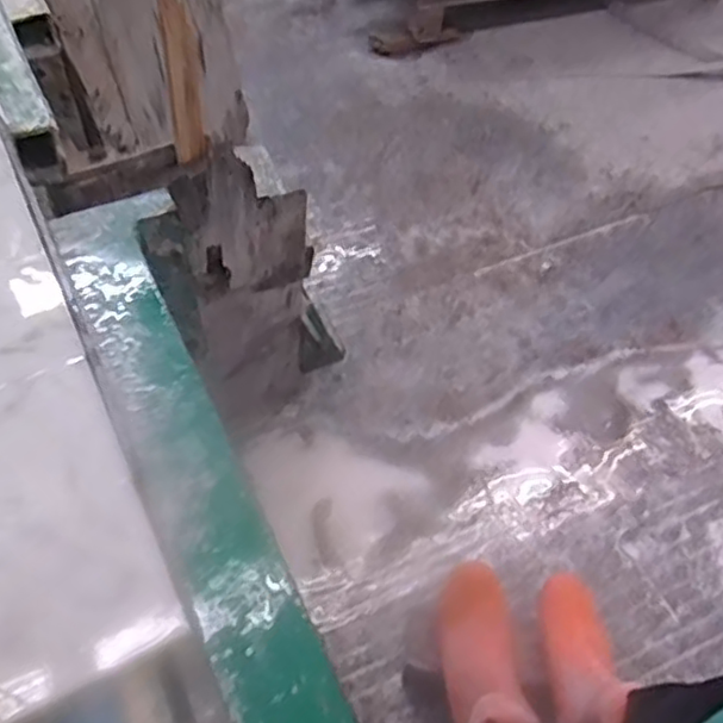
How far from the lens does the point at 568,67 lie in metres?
1.919

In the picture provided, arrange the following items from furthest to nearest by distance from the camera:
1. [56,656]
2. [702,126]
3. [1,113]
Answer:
[702,126] > [1,113] > [56,656]

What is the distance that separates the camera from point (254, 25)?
77.76 inches

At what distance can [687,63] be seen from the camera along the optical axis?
1957 mm

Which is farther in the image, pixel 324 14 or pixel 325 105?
pixel 324 14

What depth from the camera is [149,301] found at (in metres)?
0.564

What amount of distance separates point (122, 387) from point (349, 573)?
2.497 ft

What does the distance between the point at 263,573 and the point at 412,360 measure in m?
0.965

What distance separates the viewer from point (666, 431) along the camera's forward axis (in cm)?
133.1

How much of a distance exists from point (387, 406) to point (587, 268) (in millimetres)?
549

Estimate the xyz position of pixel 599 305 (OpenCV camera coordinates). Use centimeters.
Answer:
(48.4, -11.4, 150.3)

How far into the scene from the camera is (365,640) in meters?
1.140

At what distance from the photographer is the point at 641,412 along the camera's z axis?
53.21 inches

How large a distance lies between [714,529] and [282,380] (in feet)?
2.457

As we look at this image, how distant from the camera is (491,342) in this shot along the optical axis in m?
1.428

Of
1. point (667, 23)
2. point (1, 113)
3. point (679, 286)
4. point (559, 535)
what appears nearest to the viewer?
point (1, 113)

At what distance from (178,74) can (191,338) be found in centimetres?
26.9

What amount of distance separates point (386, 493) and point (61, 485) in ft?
2.706

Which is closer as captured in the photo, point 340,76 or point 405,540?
point 405,540

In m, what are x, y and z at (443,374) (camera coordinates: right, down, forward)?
(0.153, 0.024, 1.385)

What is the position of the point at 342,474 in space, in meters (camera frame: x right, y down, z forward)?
(-0.031, 0.187, 1.251)

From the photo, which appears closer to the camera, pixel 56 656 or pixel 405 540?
pixel 56 656

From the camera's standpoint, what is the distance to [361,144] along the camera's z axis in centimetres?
172.5
